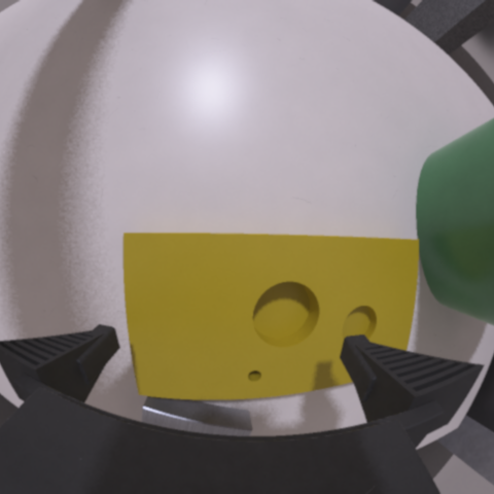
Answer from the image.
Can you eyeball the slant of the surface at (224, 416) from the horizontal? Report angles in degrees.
about 90 deg
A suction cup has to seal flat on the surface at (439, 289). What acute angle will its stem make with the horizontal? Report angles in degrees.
about 6 deg
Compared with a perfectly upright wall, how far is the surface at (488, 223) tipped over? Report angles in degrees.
about 5 deg
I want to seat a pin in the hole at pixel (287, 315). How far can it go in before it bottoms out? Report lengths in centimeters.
about 1.4 cm
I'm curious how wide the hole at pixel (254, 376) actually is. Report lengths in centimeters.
about 0.8 cm
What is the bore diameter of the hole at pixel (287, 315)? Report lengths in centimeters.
about 3.7 cm
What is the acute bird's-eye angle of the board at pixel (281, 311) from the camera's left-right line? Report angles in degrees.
about 1 deg
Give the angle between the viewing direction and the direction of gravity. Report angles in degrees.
about 7 deg
